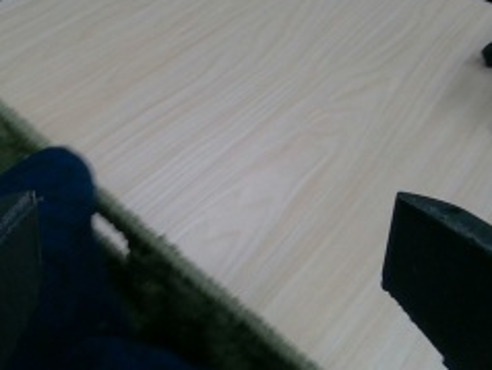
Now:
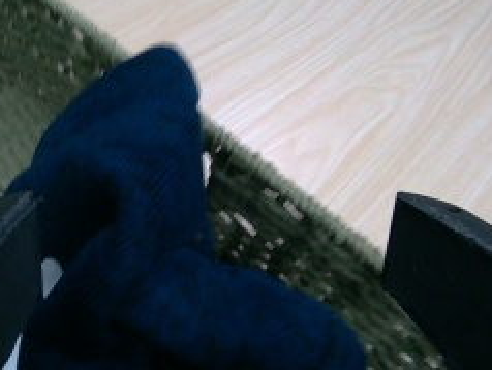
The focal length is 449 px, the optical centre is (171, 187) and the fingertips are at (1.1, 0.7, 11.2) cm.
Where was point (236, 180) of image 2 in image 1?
[148, 260]
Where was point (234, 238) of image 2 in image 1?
[161, 308]
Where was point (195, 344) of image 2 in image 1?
out of view
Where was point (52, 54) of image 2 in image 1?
out of view
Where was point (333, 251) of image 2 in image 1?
[234, 331]
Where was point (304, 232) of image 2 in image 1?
[211, 312]
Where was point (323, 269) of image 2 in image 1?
[232, 344]
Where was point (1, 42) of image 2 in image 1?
out of view
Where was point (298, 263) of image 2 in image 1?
[213, 335]
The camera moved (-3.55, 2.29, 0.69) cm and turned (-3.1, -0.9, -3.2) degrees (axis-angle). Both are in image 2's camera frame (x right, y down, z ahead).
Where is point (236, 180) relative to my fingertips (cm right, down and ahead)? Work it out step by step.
Same point in image 1: (148, 260)
Lens distortion: small
With the camera's turn undone = (148, 260) rotated by (3.1, 0.9, 3.2) degrees = (152, 234)
Shift in x = 152 - 236 = -84 px
Pixels from centre = 152 - 171 = -19 px
Depth = (focal length × move right - pixels from centre × move ahead) / shift = (449 × (-3.55) - (-19) × 0.69) / (-84) = (-1593.95 - (-13.11)) / (-84) = -1580.84 / (-84) = 18.8 cm
Right of the camera = (x - centre x) × depth / focal length = (236 - 171) × 18.8 / 449 = 2.7 cm
Down from the camera = (y - centre y) × depth / focal length = (180 - 187) × 18.8 / 449 = -0.3 cm
From the fingertips = (right, down, depth) - fingertips = (2.7, -0.3, 18.8) - (1.1, 0.7, 11.2) = (1.6, -1.0, 7.6) cm
Would closing now pinch that exact spot? no
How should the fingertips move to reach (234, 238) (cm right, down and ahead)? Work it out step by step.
Same point in image 1: (161, 308)
Lens distortion: small
With the camera's turn undone = (161, 308) rotated by (3.1, 0.9, 3.2) degrees = (162, 282)
Shift in x = 162 - 234 = -72 px
Pixels from centre = 162 - 171 = -9 px
Depth = (focal length × move right - pixels from centre × move ahead) / shift = (449 × (-3.55) - (-9) × 0.69) / (-72) = (-1593.95 - (-6.21)) / (-72) = -1587.74 / (-72) = 22.1 cm
Right of the camera = (x - centre x) × depth / focal length = (234 - 171) × 22.1 / 449 = 3.1 cm
Down from the camera = (y - centre y) × depth / focal length = (238 - 187) × 22.1 / 449 = 2.5 cm
From the fingertips = (right, down, depth) - fingertips = (3.1, 2.5, 22.1) - (1.1, 0.7, 11.2) = (2.0, 1.8, 10.9) cm
Would closing now pinch that exact spot? no
